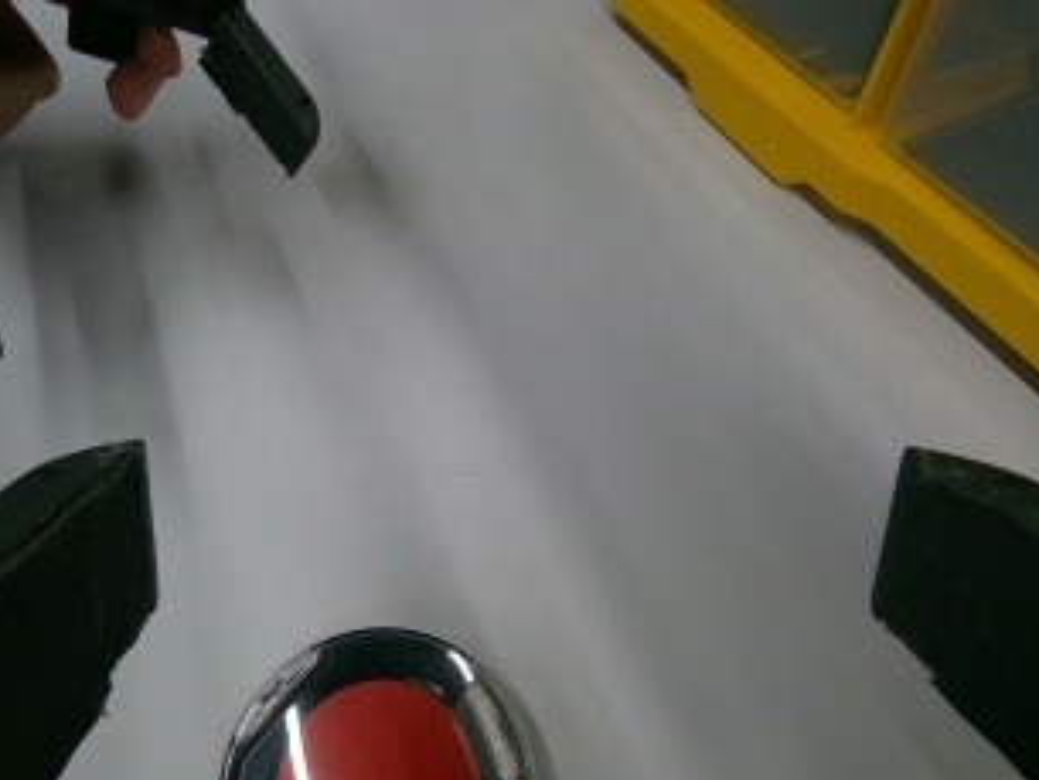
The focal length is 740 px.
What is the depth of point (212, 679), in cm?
16.7
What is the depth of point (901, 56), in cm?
19.4
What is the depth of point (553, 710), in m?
0.156
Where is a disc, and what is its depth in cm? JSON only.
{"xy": [383, 744], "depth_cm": 14.8}
